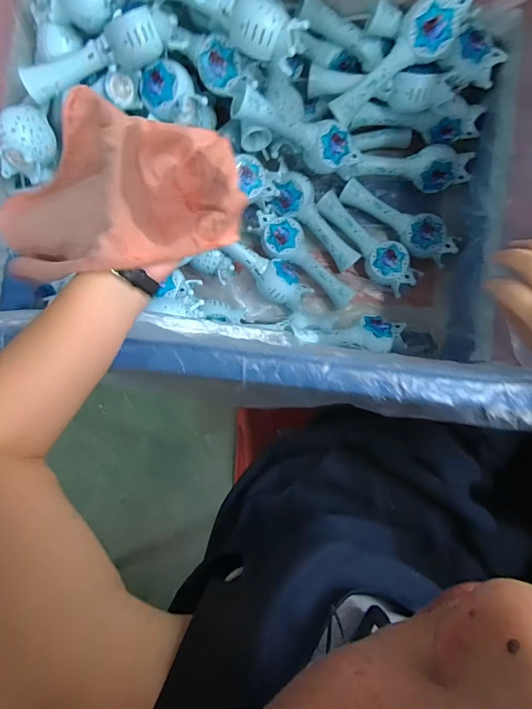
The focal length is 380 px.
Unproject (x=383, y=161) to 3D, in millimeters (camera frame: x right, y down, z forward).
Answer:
(210, -347, 688)

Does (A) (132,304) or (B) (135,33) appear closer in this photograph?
(A) (132,304)

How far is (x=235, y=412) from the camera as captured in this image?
1053 millimetres

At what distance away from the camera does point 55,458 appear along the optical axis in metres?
1.020

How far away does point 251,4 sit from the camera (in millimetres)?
498

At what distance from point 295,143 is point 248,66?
0.421 feet

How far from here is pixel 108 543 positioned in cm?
110.7

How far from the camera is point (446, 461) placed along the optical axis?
1.581 feet

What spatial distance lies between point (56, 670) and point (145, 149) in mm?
352

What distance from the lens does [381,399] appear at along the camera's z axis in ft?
1.118

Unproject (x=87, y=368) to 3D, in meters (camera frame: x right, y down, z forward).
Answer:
(-0.149, 0.012, 0.321)

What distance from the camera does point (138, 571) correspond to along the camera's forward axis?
3.723ft

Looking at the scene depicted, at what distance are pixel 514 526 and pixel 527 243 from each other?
35.7cm

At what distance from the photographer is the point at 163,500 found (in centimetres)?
111.3

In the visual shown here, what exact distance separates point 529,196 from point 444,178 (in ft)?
0.650

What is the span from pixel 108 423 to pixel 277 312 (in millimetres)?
627

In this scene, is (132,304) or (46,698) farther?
(132,304)

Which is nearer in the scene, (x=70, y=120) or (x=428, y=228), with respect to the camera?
(x=70, y=120)

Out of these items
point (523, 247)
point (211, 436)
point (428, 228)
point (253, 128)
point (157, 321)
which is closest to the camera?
point (523, 247)

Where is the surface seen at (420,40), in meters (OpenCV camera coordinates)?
(0.230, -0.468, 0.573)

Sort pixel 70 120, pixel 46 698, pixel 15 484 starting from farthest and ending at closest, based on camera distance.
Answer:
pixel 70 120, pixel 15 484, pixel 46 698

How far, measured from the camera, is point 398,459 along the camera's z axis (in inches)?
19.01

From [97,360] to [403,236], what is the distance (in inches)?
23.50
